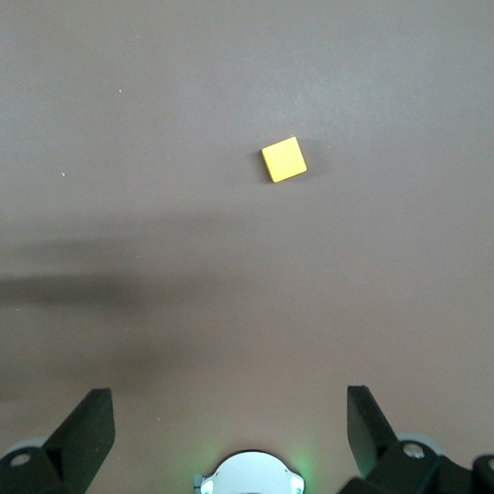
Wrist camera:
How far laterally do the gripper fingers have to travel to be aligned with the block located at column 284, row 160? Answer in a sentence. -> Centering the tool tip on the block located at column 284, row 160 calls for a sideways translation of 5.3 cm to the right.
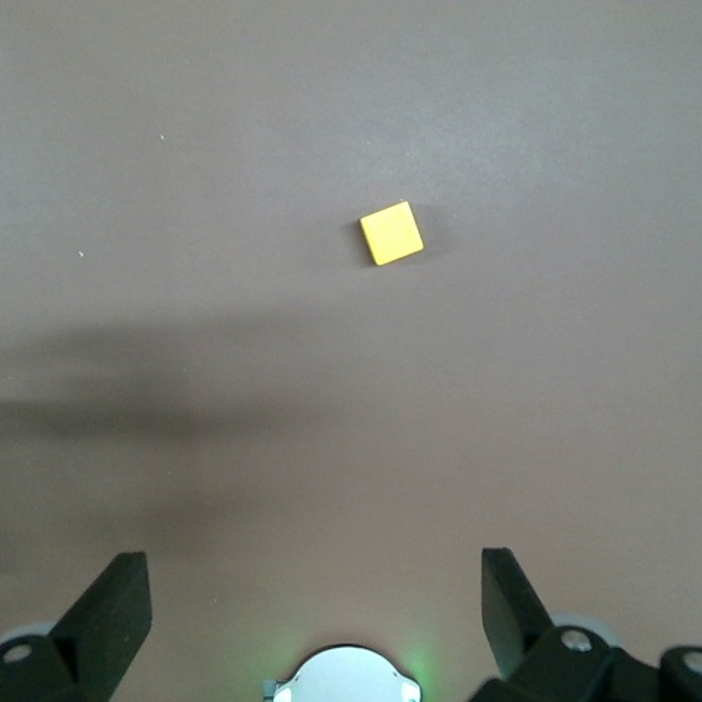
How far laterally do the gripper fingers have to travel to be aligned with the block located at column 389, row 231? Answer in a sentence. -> Centering the tool tip on the block located at column 389, row 231 calls for a sideways translation of 5.1 cm to the right.
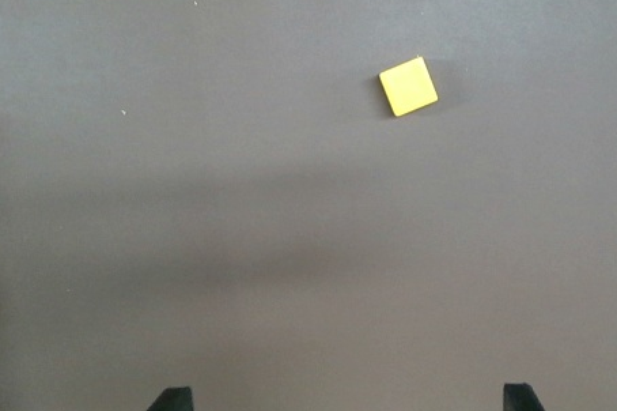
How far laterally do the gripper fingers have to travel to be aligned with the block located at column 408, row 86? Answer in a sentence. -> Centering the tool tip on the block located at column 408, row 86 calls for a sideways translation of 4.1 cm to the right.
